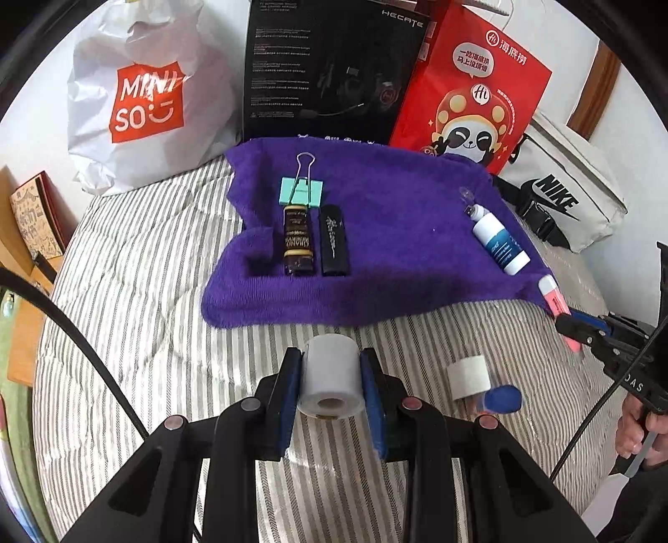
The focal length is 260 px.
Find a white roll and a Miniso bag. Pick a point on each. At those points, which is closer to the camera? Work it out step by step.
White roll: at (330, 393), depth: about 9.6 cm
Miniso bag: at (158, 129), depth: about 17.8 cm
Compare the depths: 9.6 < 17.8
Closer to the camera: white roll
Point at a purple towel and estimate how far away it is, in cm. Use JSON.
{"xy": [416, 255], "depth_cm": 24.0}
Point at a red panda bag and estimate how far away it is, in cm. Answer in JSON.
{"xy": [471, 98], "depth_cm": 24.4}
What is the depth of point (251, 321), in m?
0.178
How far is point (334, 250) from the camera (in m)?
0.211
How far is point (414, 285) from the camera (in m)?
0.178
